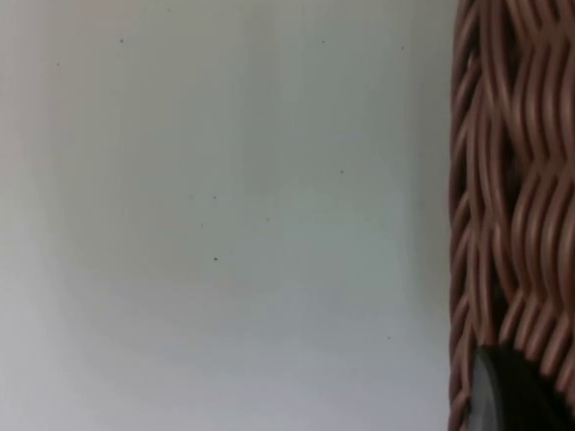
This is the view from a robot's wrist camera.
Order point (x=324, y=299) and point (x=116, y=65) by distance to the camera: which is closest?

point (x=116, y=65)

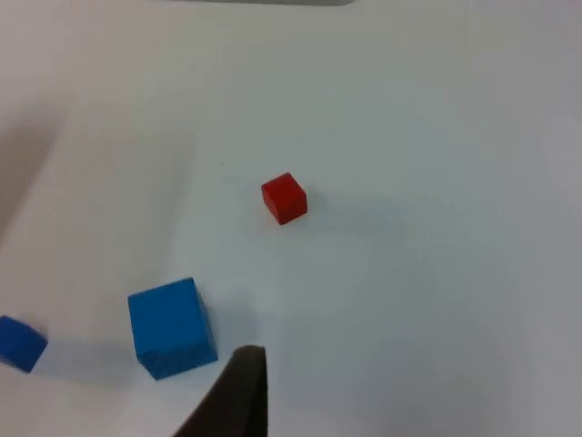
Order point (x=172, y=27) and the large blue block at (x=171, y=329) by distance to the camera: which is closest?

the large blue block at (x=171, y=329)

